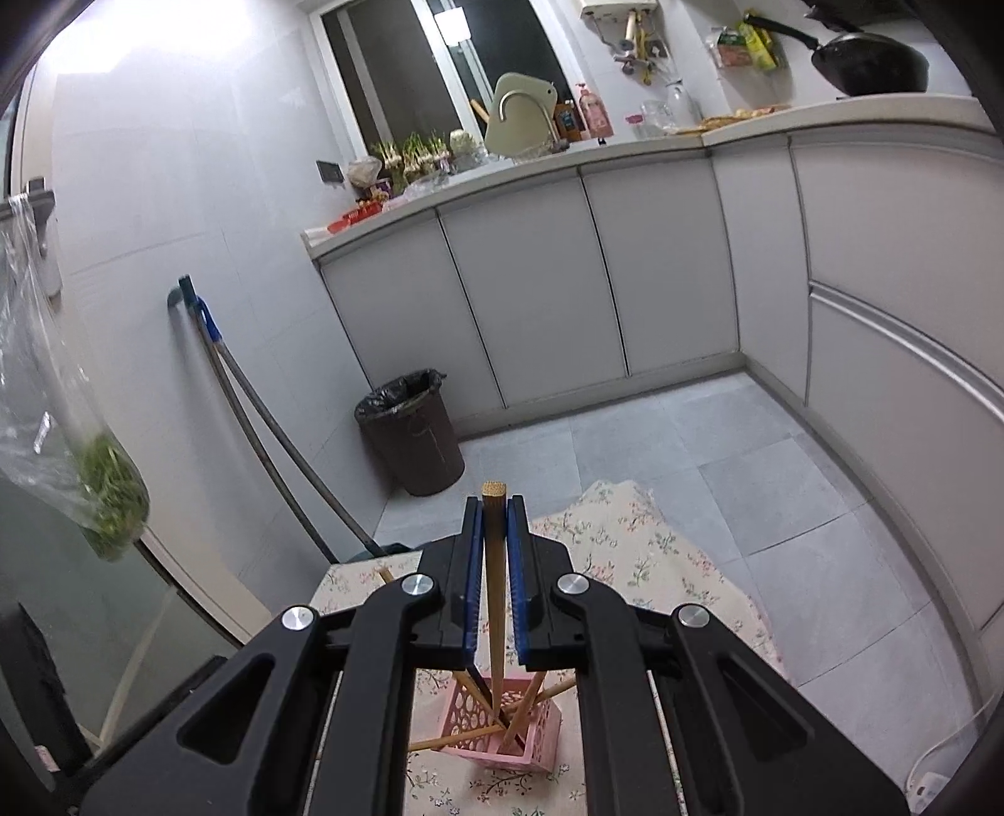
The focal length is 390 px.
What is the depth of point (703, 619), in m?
0.066
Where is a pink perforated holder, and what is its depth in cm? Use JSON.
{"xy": [462, 715], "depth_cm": 24.5}
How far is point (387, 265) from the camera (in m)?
1.026
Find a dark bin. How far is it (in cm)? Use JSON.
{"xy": [402, 417], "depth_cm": 97.0}
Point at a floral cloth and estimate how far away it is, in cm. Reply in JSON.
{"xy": [615, 533], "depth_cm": 44.8}
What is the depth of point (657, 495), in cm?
82.8
